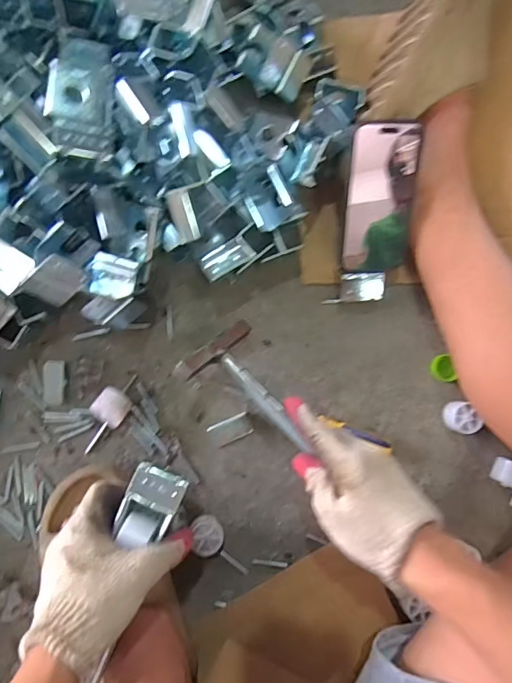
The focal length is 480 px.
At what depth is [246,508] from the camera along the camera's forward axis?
1.723 feet

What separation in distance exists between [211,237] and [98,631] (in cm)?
37.9

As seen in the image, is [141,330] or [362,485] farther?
[141,330]

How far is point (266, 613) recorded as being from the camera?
1.700 feet

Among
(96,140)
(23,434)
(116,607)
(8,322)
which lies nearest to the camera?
(116,607)

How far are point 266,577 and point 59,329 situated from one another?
1.152 feet

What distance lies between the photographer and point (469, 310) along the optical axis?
1.580 ft

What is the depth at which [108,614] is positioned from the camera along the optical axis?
345 mm

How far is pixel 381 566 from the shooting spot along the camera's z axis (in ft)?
1.223

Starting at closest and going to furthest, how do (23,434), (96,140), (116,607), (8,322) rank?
(116,607)
(96,140)
(8,322)
(23,434)

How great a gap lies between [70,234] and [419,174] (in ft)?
1.136

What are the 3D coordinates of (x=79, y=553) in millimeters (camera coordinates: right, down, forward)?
(-136, 163, 368)

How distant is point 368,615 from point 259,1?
2.232 feet

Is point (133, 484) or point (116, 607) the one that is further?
point (133, 484)

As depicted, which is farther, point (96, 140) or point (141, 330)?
point (141, 330)

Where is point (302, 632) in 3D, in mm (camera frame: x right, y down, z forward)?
(50, 314, 516)

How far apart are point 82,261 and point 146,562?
283mm

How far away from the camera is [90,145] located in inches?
15.36

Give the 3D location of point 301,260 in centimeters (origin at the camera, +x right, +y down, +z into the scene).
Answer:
(5.1, -9.1, 53.8)

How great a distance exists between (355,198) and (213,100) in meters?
0.163

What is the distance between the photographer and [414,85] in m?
0.447

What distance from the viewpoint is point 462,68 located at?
448 mm

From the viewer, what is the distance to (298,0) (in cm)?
52.9
